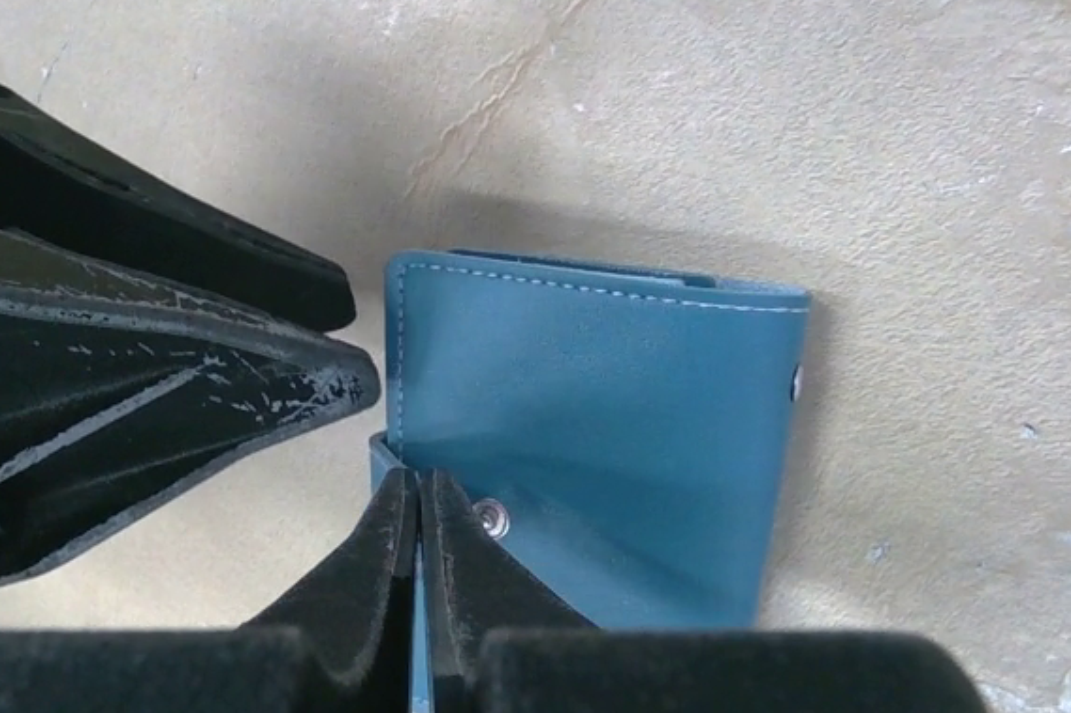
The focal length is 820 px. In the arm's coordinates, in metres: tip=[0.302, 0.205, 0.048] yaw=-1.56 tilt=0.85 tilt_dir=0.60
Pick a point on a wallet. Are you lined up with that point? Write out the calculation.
Wallet: at (591, 380)
Spot straight below the gripper: (511, 436)
Gap right in the image ≈ 0.026 m
Gap up in the image ≈ 0.019 m
Image right, in the arm's axes = (cos(yaw), sin(yaw)) = (cos(-1.56), sin(-1.56)) = (0.011, -1.000)
Image up, in the arm's axes = (-sin(yaw), cos(yaw)) = (1.000, 0.011)
Move = gap right · image right + gap up · image up = 0.026 · (0.011, -1.000) + 0.019 · (1.000, 0.011) = (0.019, -0.026) m
Goal = tip + move = (0.302, 0.205) + (0.019, -0.026) = (0.321, 0.179) m
Distance to move = √(0.019² + (-0.026)²) = 0.032 m
Lined up (within 0.02 m)? 0.032 ≥ 0.02, so no
